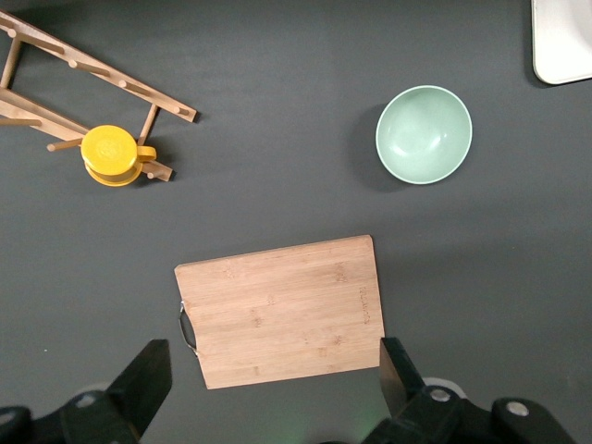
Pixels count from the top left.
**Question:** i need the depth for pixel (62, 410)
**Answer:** 10 centimeters.

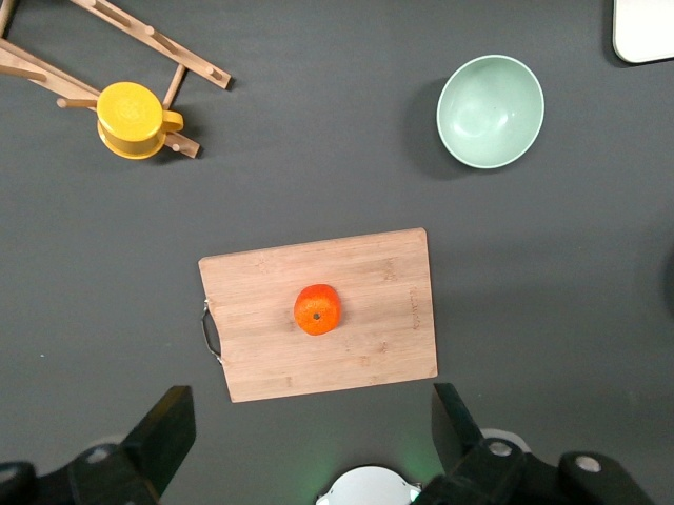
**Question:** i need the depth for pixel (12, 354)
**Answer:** 63 centimeters.

